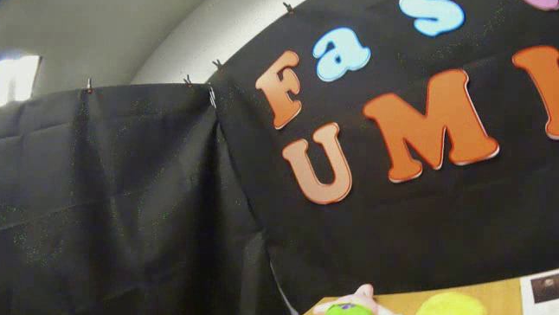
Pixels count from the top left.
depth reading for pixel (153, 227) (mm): 1077
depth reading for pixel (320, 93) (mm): 1109
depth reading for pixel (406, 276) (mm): 850
